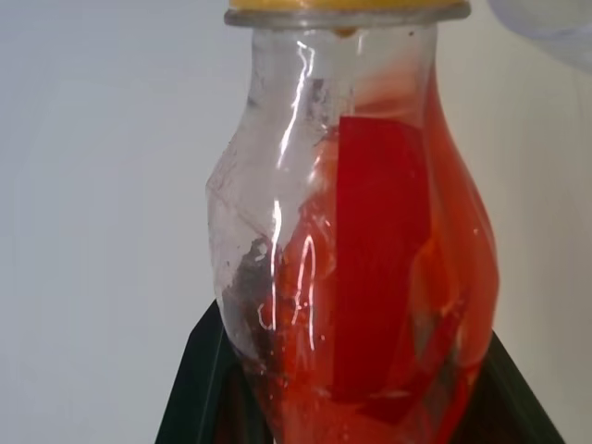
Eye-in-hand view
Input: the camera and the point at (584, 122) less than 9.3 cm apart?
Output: No
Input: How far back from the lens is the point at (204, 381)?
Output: Maybe 6.0 cm.
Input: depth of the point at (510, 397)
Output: The point at (510, 397) sits about 5.9 cm away.
